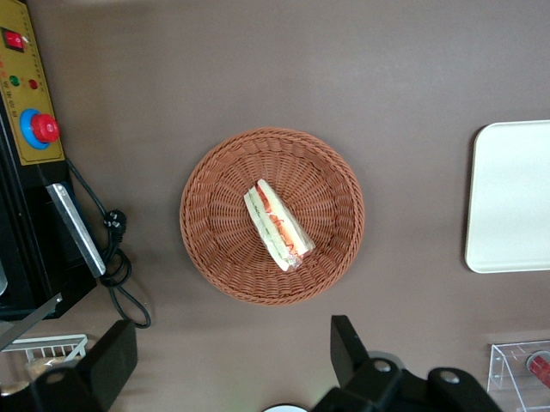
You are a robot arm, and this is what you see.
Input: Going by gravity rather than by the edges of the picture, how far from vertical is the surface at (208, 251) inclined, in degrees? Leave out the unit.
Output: 33
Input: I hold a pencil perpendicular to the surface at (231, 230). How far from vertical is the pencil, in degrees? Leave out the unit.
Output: 2
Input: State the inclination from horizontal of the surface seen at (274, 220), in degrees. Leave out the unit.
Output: 43
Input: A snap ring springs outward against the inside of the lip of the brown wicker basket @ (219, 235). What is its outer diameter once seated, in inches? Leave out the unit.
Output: 10.8
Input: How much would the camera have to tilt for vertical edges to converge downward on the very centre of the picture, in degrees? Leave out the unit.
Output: 13
